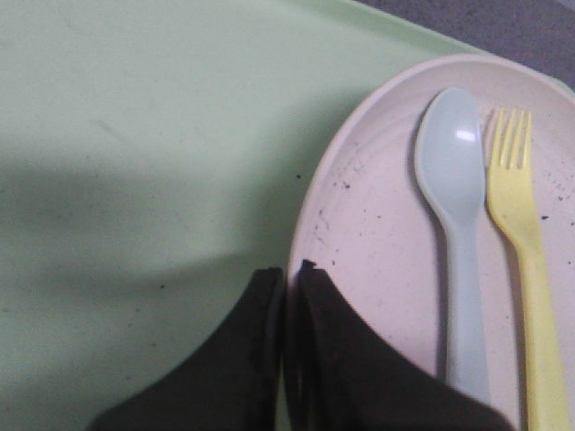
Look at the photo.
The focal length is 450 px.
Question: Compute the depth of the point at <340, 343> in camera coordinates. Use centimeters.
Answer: 8.2 cm

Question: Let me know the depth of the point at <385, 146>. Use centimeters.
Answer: 17.8 cm

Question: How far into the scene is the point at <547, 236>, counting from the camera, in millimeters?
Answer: 207 mm

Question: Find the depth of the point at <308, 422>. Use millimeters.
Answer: 97 mm

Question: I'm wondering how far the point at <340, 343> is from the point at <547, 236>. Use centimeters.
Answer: 16.7 cm

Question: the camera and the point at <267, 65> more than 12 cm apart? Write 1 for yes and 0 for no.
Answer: 1

